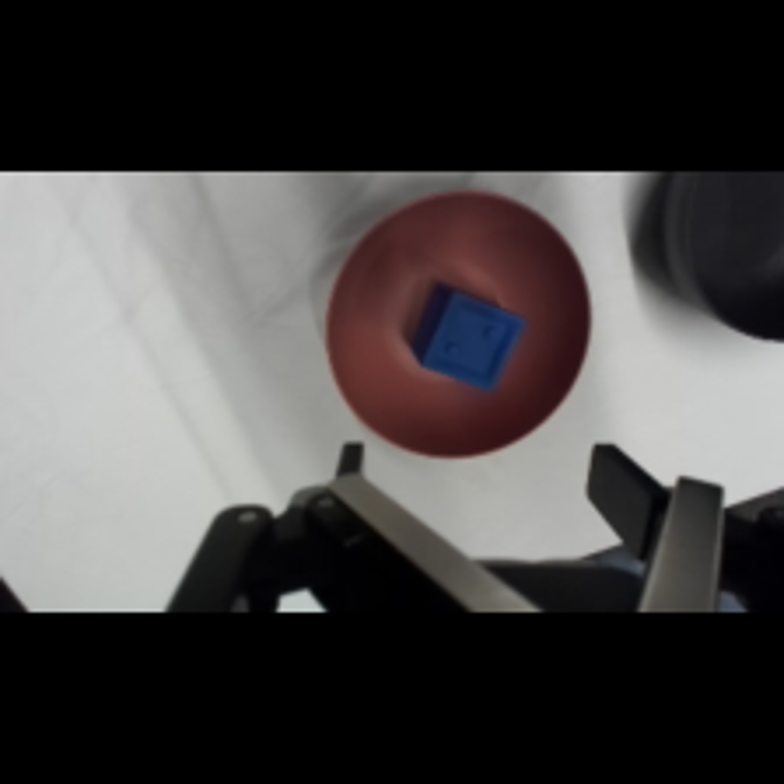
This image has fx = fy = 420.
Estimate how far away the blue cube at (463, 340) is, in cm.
28.4
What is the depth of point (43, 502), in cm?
35.3
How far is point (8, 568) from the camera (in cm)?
36.8
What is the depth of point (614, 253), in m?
0.324
